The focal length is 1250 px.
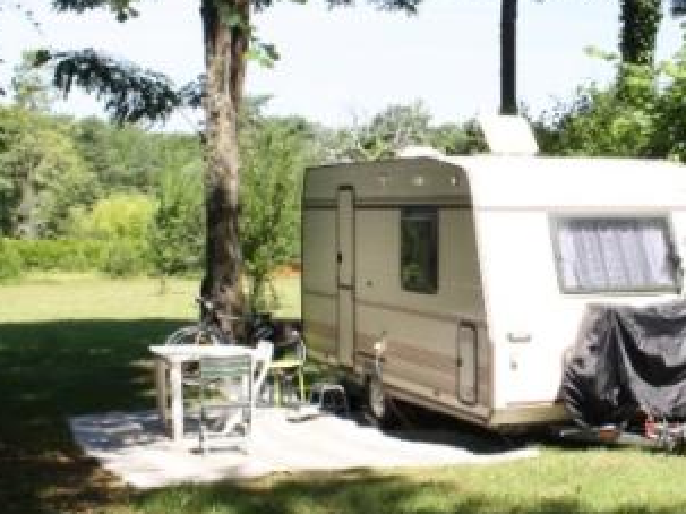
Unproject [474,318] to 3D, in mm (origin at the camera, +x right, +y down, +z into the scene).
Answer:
(956, 446, 9110)

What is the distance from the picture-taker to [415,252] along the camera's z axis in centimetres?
1022

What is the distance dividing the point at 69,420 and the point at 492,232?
4.56 m

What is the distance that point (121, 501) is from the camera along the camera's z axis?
318 inches

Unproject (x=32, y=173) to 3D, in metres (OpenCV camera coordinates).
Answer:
(-14.69, -4.09, 64.20)

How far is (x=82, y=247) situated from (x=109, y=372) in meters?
30.0

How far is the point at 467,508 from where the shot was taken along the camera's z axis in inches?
296

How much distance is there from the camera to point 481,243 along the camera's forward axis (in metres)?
9.05

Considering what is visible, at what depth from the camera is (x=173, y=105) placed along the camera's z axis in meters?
14.4

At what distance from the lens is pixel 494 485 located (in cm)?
813

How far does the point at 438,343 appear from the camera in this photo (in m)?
9.79

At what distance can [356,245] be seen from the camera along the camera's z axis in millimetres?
11687

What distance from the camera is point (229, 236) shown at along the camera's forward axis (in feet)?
45.5

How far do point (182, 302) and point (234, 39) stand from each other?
16608 mm

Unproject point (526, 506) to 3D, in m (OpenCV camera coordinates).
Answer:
(1.10, 1.49, 7.47)
